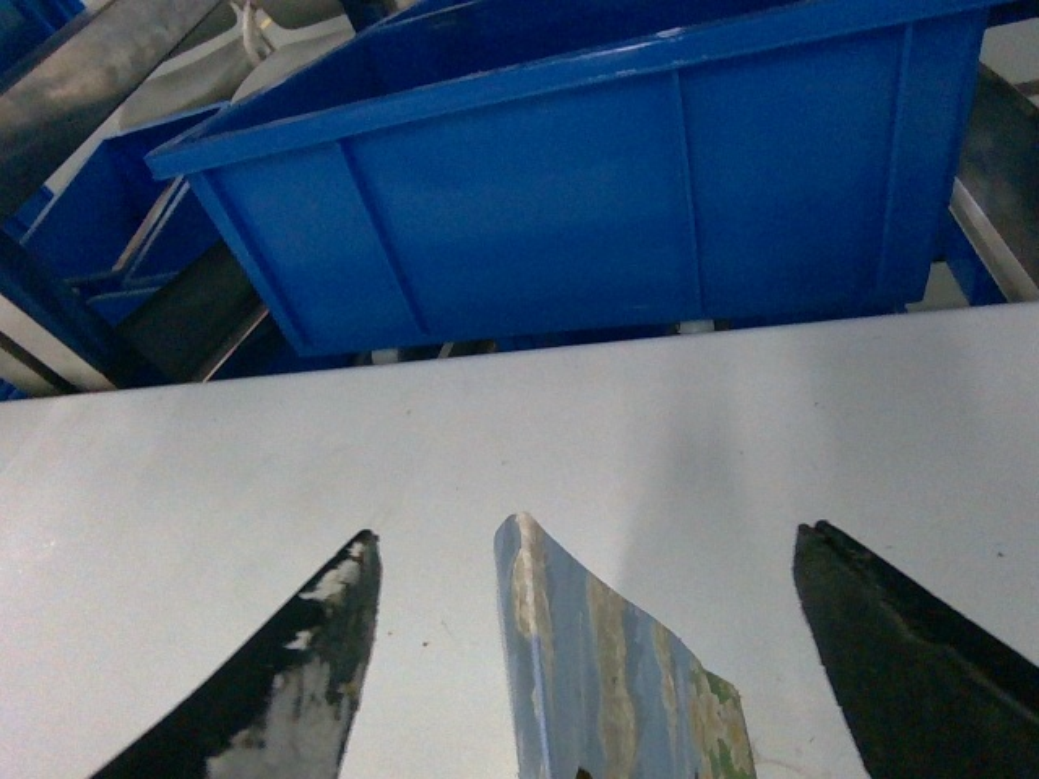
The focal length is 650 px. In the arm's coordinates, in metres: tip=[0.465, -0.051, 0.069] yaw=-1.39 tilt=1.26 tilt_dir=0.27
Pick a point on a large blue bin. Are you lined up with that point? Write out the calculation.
Large blue bin: at (489, 169)
Going straight down, the gripper lands at: (693, 739)
Offset right in the image ≈ -0.060 m
Offset up in the image ≈ 0.290 m
Image right, in the arm's axes = (cos(yaw), sin(yaw)) = (cos(-1.39), sin(-1.39)) = (0.180, -0.984)
Image up, in the arm's axes = (-sin(yaw), cos(yaw)) = (0.984, 0.180)
Move = offset right × image right + offset up × image up = -0.060 × (0.180, -0.984) + 0.290 × (0.984, 0.180) = (0.275, 0.111) m
New position = tip + move = (0.465, -0.051) + (0.275, 0.111) = (0.740, 0.060) m
Length of the move = √(0.275² + 0.111²) = 0.297 m
Lined up (within 0.02 m)? 0.297 ≥ 0.02, so no
